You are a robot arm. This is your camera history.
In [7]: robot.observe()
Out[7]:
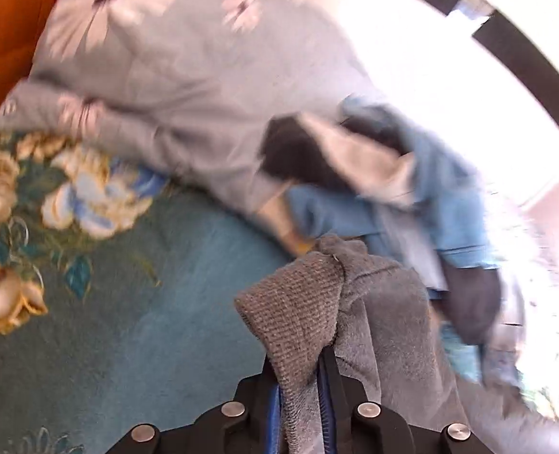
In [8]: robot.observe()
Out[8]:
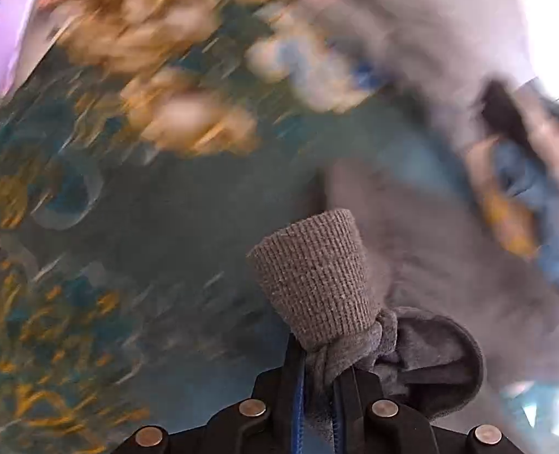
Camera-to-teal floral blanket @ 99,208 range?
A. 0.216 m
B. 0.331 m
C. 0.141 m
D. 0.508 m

A

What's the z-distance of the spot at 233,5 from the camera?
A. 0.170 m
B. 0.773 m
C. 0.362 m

C

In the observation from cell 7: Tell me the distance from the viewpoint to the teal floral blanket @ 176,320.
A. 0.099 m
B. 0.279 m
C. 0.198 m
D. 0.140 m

B

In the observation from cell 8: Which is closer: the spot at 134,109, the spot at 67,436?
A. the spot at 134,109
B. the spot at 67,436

B

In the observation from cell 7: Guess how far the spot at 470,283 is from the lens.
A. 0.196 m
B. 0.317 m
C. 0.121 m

B

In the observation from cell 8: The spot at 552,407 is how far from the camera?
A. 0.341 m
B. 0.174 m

A

